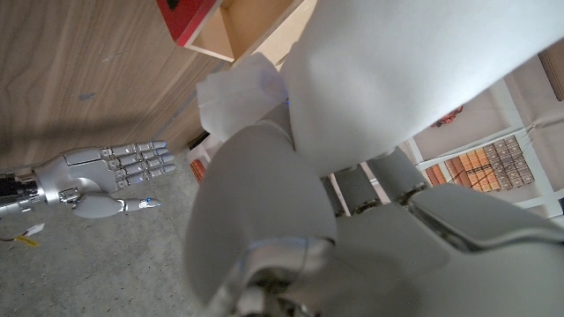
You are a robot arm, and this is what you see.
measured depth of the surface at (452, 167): 475 mm.
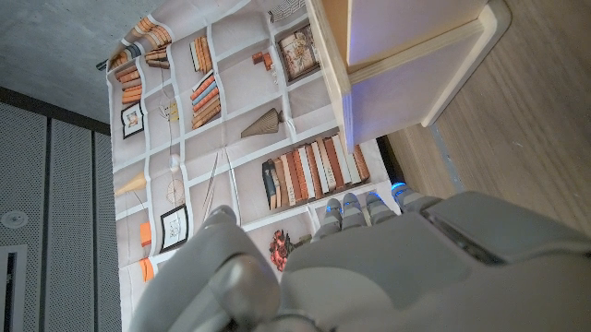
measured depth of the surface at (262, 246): 516 mm.
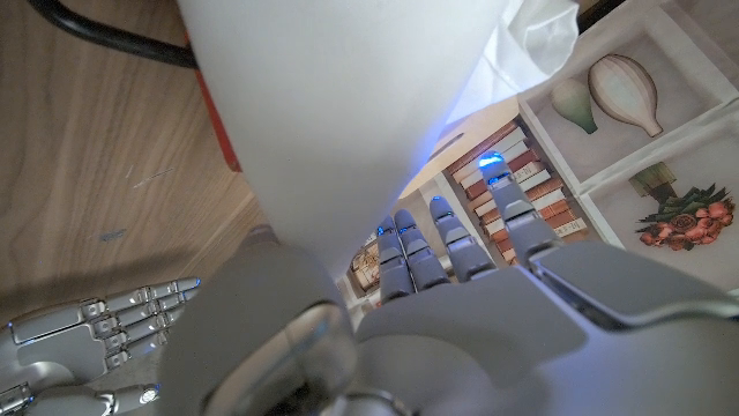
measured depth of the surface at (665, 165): 352 mm.
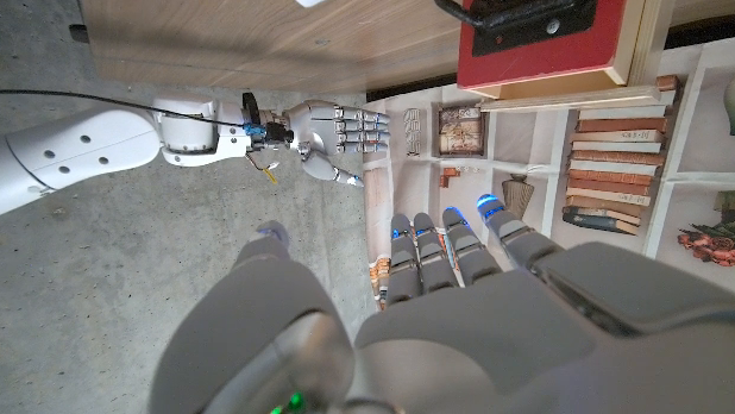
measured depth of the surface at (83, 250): 625 mm.
